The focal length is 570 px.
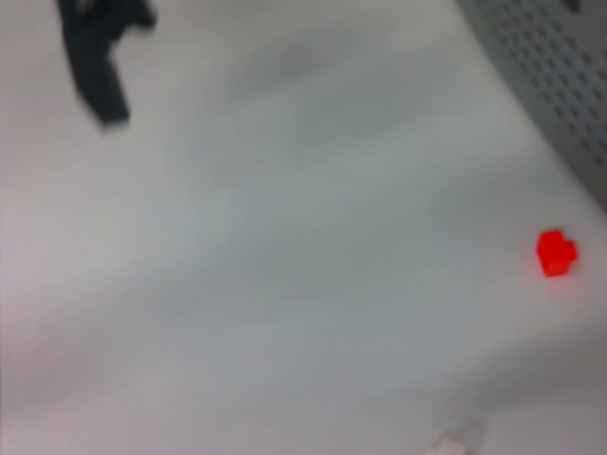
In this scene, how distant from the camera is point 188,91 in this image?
0.389 m

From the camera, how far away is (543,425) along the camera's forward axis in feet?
0.781

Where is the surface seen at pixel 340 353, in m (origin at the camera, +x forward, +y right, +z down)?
(0.274, 0.014, 0.059)

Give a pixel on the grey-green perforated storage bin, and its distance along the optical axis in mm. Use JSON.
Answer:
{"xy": [561, 85], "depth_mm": 245}

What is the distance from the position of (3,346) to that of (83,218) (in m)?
0.086

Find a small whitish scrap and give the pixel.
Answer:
(453, 448)

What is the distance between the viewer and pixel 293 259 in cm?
30.5

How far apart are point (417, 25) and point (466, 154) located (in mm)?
104

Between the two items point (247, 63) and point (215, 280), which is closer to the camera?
point (215, 280)

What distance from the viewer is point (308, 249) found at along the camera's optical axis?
305 millimetres

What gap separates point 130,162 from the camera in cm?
37.1

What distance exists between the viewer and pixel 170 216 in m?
0.342

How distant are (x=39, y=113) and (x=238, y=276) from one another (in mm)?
221

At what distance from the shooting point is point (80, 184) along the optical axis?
374 mm

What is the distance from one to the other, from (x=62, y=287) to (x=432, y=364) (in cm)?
21.6

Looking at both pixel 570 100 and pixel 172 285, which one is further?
pixel 172 285

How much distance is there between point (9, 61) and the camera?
0.463 metres

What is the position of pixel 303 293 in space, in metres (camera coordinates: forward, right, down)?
(0.294, -0.003, 0.033)

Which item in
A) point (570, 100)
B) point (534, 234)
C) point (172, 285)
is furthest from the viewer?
point (172, 285)
